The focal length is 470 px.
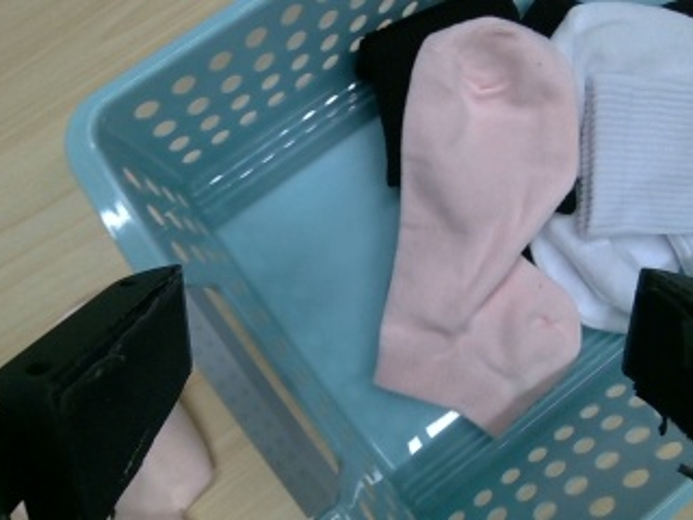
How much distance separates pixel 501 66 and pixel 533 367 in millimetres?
133

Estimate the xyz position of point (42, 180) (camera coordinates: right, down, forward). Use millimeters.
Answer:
(-145, -38, 229)

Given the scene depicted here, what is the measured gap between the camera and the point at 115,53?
0.234 m

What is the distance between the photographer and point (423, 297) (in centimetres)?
20.6

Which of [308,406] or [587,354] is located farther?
[587,354]

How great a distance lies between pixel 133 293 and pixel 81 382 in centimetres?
2.0

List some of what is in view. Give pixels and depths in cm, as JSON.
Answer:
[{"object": "pink sock", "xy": [479, 237], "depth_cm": 20.1}, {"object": "blue basket", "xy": [174, 131], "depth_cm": 18.3}, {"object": "black sock", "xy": [397, 55], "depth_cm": 19.6}]

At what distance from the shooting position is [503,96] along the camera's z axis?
0.202m

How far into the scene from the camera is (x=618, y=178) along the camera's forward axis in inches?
8.18

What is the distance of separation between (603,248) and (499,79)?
0.091 meters

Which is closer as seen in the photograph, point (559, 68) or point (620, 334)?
point (559, 68)

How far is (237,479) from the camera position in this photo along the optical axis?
22.0 centimetres

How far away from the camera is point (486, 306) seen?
0.692 feet

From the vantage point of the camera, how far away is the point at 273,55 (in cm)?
18.1

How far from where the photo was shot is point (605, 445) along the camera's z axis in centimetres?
17.8

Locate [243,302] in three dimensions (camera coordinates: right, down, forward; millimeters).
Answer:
(-41, 17, 190)

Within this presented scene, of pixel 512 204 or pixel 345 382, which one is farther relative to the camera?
pixel 345 382

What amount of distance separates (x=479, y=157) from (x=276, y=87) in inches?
3.62
